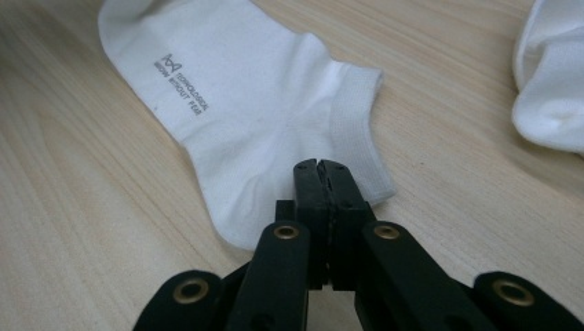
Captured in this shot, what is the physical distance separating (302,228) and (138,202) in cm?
8.1

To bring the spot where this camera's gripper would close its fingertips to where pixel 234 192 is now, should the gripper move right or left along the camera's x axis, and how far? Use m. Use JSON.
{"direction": "left", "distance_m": 0.027}

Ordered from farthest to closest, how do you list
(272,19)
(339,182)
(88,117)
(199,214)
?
1. (272,19)
2. (88,117)
3. (199,214)
4. (339,182)

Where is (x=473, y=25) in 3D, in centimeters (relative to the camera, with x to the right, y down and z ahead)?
(9.5, -7.3, 15.5)

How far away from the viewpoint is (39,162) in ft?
0.429

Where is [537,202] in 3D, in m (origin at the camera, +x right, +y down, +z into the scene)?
(0.092, 0.014, 0.111)

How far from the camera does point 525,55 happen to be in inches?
4.87

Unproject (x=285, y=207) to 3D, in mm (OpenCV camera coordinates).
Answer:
(-2, 12, 83)

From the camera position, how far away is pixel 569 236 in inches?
4.13

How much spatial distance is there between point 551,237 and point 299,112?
0.101 meters

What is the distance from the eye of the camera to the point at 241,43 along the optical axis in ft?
0.487

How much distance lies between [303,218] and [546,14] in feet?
0.461

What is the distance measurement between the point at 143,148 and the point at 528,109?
15.8cm

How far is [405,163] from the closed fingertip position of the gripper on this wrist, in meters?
0.039

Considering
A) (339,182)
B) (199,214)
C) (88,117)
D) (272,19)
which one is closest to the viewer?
(339,182)

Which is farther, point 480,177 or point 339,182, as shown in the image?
point 480,177

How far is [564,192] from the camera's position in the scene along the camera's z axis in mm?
112

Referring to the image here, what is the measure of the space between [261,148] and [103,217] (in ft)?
0.228

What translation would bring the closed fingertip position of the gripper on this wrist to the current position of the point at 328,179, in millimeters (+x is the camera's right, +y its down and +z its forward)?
(2, -2, -27)

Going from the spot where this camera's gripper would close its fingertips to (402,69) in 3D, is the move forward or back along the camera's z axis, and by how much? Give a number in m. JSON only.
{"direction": "forward", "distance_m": 0.031}

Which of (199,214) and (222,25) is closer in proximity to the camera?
(199,214)

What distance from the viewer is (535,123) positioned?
0.114m

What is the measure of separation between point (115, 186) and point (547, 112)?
0.574ft

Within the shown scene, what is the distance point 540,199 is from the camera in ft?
0.366

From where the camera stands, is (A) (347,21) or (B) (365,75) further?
(A) (347,21)

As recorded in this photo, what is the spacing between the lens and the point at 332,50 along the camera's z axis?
151 millimetres

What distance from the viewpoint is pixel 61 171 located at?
0.420 ft
